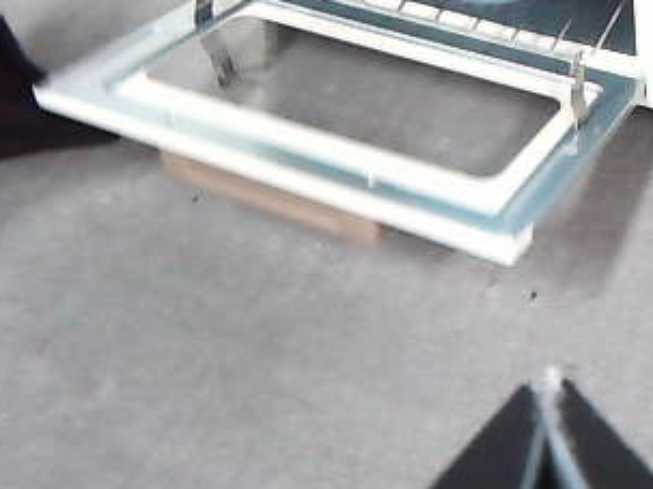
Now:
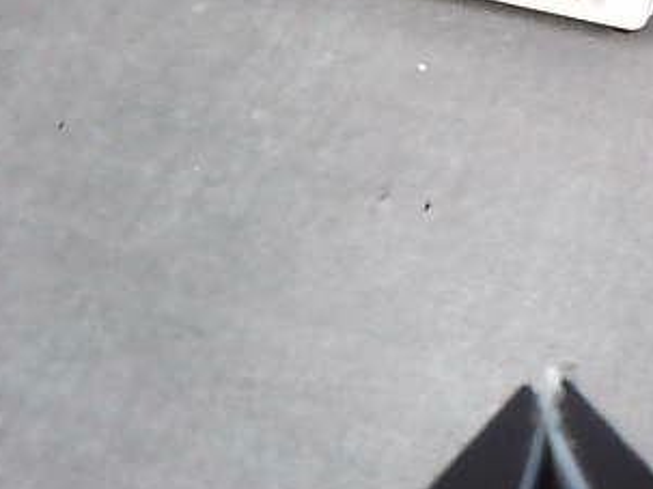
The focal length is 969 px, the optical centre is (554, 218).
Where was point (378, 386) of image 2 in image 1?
hidden
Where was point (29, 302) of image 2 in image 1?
[154, 367]
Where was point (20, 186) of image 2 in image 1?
[154, 254]
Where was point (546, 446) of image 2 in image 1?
on the gripper
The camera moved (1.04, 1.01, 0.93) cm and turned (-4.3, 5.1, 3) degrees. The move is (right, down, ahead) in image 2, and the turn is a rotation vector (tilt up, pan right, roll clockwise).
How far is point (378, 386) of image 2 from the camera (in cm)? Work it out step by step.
Match in image 1: hidden, so can't triangulate
Depth by eye: about 44.9 cm
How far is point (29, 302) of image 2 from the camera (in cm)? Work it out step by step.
Match in image 1: (154, 367)
Lens distortion: small
With the camera's turn undone = (154, 367) rotated by (4.3, -5.1, -3) degrees = (60, 322)
Shift in x = 60 - 29 = 31 px
Pixels from centre = 60 - 554 = -494 px
Depth = (focal length * move right - pixels from centre * move ahead) / shift = (969 * 1.04 - (-494) * 0.93) / 31 = (1007.76 - (-459.42)) / 31 = 1467.18 / 31 = 47.3 cm
